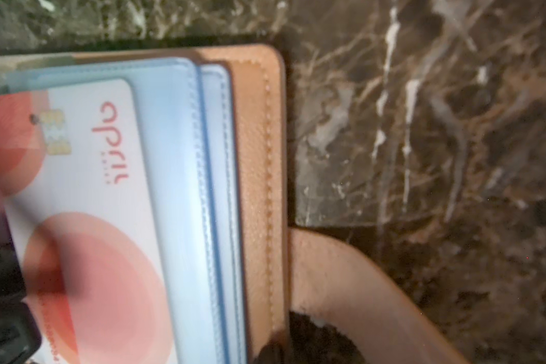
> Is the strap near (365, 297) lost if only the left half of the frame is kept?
yes
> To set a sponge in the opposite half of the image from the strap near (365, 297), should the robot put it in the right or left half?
left
